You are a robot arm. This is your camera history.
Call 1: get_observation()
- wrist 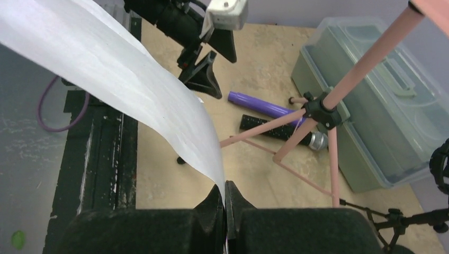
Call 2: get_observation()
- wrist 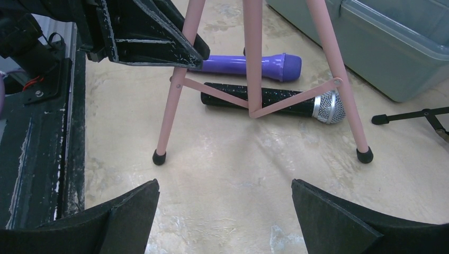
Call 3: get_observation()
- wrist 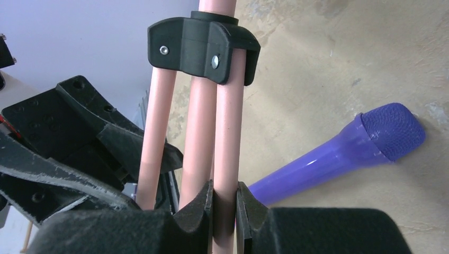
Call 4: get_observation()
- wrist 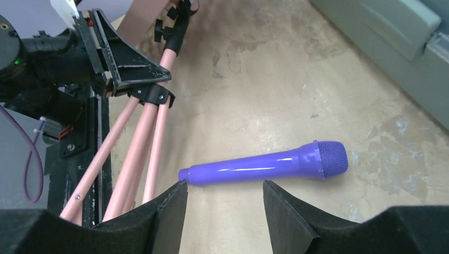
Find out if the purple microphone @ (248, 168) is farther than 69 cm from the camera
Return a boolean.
False
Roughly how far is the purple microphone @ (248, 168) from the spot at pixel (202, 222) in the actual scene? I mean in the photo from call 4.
Roughly 11.0 cm.
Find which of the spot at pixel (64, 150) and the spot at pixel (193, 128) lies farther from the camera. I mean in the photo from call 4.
The spot at pixel (64, 150).
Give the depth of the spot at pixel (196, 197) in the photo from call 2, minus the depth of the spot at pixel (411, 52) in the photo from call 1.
-22.6 cm.
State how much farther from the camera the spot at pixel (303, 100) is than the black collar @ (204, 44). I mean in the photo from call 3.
Roughly 19.0 cm.
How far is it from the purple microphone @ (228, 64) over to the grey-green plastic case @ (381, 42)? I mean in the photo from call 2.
Roughly 24.5 cm.
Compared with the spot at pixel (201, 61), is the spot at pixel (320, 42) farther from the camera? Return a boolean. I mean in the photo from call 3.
True
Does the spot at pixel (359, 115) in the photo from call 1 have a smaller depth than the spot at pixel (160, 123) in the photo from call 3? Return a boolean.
False
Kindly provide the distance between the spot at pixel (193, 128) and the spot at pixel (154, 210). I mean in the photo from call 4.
Roughly 32.0 cm.
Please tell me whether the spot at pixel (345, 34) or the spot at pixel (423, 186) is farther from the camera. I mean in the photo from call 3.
The spot at pixel (345, 34).
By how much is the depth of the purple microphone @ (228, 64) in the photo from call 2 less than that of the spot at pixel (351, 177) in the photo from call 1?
13.5 cm.
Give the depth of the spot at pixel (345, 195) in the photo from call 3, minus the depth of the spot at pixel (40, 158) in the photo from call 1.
-24.1 cm.
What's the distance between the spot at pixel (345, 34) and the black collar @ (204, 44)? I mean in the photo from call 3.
Roughly 23.4 cm.
